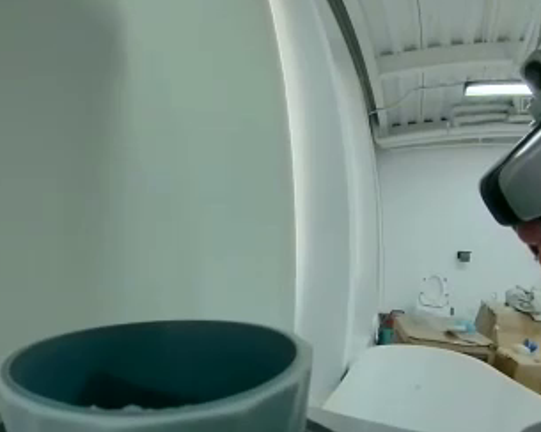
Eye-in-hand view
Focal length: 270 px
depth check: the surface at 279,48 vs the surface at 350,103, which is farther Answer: The surface at 350,103.
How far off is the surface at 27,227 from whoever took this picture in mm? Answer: 183 millimetres.
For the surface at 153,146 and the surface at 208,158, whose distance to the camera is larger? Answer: The surface at 208,158.
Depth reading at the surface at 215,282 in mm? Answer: 470 millimetres.
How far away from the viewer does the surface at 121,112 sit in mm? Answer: 318 millimetres.
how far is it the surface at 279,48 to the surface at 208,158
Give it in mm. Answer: 821 millimetres.
